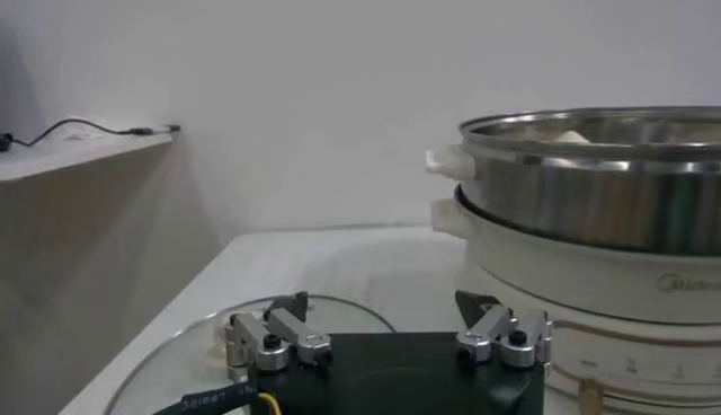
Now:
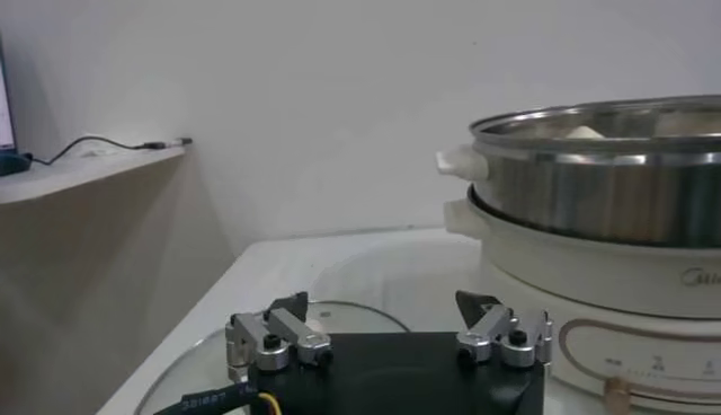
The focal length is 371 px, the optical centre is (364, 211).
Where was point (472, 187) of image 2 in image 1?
[459, 187]
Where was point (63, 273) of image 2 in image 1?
[41, 258]
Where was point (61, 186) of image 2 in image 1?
[41, 169]
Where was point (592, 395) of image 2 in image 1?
[567, 395]
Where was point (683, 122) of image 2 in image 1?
[666, 132]
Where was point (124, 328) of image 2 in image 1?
[103, 317]
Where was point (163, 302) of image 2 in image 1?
[145, 292]
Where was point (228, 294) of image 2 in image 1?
[212, 286]
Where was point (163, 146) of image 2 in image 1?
[150, 132]
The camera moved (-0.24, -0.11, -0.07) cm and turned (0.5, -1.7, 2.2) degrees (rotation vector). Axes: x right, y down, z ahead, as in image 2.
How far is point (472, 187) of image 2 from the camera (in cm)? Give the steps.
In image 1: (459, 187)
Lens distortion: small
Without the rotation = (459, 187) rotated by (-0.5, 1.7, -2.2) degrees = (470, 186)
Parallax in x = 470 - 472 = -2 px, too small to triangulate
Estimated depth ≈ 40.4 cm
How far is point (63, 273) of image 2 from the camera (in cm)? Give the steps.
In image 1: (41, 258)
Lens distortion: small
Without the rotation = (41, 258) rotated by (-0.5, 1.7, -2.2) degrees = (62, 272)
Parallax in x = 62 - 63 = -1 px, too small to triangulate
Estimated depth ≈ 82.6 cm
